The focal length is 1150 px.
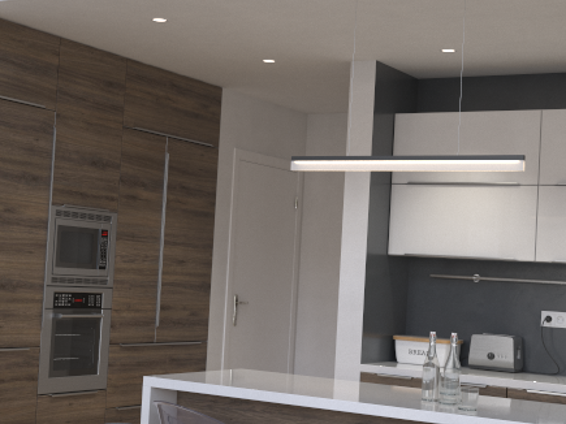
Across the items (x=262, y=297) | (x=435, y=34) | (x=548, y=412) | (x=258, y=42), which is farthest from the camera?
(x=262, y=297)

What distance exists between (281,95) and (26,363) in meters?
2.76

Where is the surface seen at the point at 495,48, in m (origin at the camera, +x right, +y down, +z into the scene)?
(1.06, -0.82, 5.91)

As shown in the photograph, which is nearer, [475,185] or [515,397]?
[515,397]

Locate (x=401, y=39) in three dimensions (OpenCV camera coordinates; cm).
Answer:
(58, -85, 578)

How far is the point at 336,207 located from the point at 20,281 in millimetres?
3118

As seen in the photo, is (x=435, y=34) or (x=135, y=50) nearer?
(x=435, y=34)

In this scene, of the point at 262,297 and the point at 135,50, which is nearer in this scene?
the point at 135,50

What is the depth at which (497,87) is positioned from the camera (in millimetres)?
6632

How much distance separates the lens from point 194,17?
5476mm

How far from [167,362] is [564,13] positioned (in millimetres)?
3243

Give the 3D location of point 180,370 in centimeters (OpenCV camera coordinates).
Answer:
(-64, 98, 715)

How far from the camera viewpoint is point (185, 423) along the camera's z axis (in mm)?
4376

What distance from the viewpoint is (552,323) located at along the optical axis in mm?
6376

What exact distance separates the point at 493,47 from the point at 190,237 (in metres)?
2.33

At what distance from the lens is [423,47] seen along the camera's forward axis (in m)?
5.95

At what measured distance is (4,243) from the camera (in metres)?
5.72

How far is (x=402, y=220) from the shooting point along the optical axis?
650 centimetres

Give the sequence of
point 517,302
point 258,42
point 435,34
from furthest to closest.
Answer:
point 517,302
point 258,42
point 435,34

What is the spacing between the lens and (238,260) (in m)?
7.74

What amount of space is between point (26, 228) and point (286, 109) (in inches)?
114

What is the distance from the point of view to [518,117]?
6233 millimetres

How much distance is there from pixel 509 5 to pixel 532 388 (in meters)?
1.94
